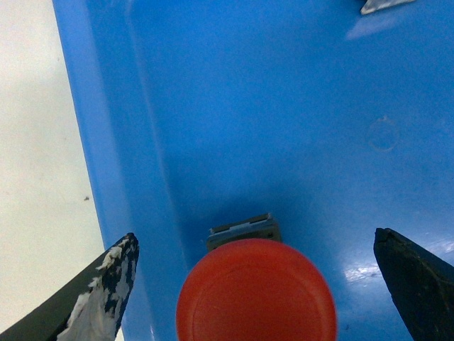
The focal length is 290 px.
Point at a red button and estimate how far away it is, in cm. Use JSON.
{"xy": [257, 292], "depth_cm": 7.1}
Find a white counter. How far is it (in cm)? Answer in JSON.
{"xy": [35, 141], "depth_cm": 15.3}
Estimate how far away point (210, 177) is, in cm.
14.6
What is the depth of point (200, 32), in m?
0.15
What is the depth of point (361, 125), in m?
0.15
